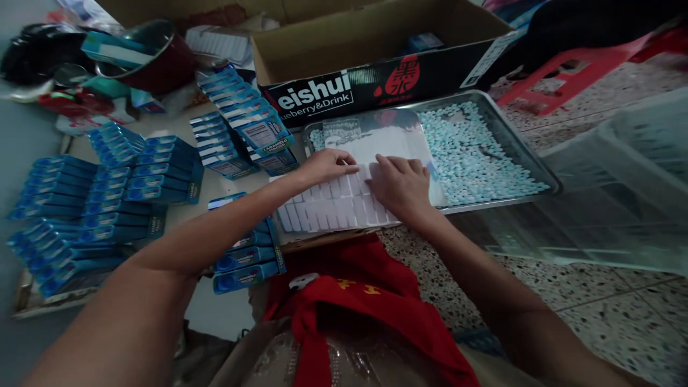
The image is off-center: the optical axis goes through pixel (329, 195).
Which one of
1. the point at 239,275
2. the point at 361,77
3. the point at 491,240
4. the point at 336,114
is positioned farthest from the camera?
the point at 491,240

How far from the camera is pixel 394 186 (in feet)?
0.89

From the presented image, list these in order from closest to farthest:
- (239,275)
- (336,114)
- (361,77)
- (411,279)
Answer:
(239,275) < (361,77) < (411,279) < (336,114)

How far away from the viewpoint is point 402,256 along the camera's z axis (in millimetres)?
986

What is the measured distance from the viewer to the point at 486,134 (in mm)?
432

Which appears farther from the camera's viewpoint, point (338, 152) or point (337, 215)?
point (337, 215)

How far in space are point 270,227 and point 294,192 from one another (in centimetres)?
17.4

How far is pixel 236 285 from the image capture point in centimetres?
27.5

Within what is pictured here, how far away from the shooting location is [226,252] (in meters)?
0.30

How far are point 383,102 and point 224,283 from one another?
618mm

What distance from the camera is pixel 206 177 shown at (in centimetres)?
49.0

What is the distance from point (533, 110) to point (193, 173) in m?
2.22

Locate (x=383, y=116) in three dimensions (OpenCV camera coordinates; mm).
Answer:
(146, -285, 466)

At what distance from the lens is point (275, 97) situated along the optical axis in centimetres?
38.6

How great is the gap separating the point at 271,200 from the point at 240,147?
252 mm

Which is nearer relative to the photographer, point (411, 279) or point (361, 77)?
point (361, 77)

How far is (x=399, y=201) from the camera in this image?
10.69 inches

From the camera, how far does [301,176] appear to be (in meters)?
0.25

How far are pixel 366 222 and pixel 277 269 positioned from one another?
0.688 ft

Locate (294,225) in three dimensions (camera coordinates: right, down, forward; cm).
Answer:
(-7.6, 8.2, 36.5)

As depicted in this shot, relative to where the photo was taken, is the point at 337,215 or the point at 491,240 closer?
the point at 337,215

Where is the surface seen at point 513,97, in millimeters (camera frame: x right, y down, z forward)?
(1452, -1032, 1358)

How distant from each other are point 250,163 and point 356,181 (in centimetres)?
27.0
